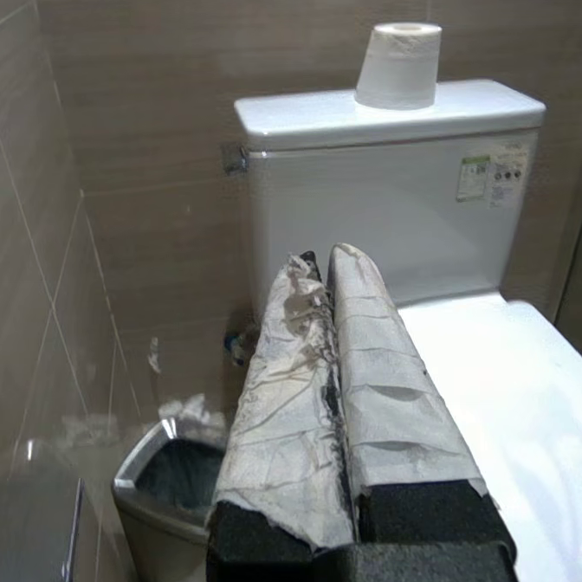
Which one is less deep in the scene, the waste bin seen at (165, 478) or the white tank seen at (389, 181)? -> The white tank
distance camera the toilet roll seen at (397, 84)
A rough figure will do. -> 77 cm
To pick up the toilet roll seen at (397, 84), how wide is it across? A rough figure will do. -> 10 cm
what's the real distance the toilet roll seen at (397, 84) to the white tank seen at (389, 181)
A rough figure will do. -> 13 cm
